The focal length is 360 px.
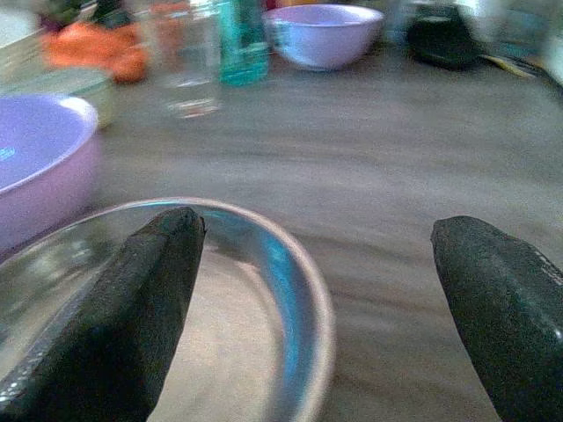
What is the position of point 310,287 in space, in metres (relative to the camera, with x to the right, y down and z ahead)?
(0.012, 0.034, 0.148)

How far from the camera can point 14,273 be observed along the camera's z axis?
0.585 feet

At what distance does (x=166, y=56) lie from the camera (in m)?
0.316

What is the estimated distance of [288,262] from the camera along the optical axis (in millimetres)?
160

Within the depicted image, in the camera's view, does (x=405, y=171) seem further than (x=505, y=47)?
No

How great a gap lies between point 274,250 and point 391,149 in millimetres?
162

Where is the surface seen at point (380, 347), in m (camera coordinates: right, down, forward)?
(0.039, 0.057, 0.143)

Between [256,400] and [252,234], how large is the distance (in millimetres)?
74

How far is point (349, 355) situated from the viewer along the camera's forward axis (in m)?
0.141

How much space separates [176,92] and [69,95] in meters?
0.089

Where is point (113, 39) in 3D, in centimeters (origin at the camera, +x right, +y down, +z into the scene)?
(-21.2, -21.0, 44.6)

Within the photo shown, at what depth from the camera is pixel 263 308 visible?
0.155 meters

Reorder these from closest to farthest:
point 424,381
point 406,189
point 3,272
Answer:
1. point 424,381
2. point 3,272
3. point 406,189

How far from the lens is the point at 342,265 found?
182 millimetres

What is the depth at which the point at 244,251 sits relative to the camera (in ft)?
0.580

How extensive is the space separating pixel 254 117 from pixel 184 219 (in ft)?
0.878

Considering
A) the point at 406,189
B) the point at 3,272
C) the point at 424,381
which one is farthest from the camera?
the point at 406,189

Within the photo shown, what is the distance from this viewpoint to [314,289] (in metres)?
0.146

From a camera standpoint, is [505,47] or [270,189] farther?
[505,47]

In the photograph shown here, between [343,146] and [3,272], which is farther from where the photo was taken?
[343,146]

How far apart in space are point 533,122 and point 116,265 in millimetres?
370

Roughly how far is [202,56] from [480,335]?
1.034 ft

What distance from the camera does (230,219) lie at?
0.180 metres
